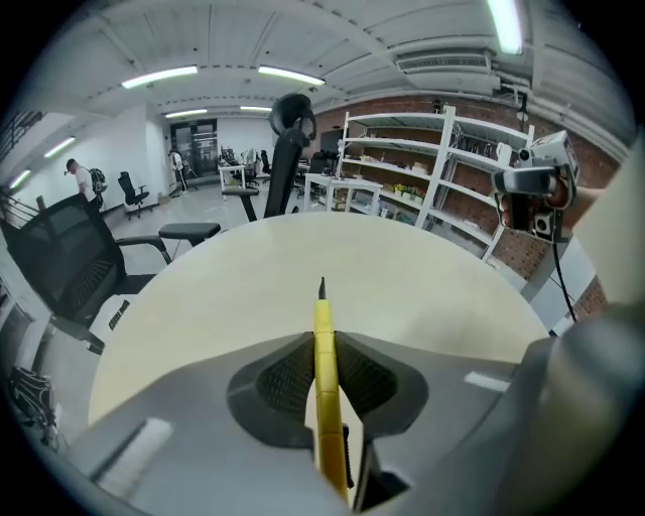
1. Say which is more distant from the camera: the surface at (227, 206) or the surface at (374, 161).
surface at (227, 206)
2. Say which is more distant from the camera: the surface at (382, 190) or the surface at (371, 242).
surface at (382, 190)
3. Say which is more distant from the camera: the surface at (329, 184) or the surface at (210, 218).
surface at (210, 218)
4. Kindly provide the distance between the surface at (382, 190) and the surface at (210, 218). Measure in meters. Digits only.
3.12
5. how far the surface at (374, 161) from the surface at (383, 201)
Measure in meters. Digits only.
0.77
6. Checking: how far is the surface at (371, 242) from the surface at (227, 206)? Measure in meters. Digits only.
3.53
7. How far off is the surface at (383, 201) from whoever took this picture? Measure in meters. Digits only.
2.66
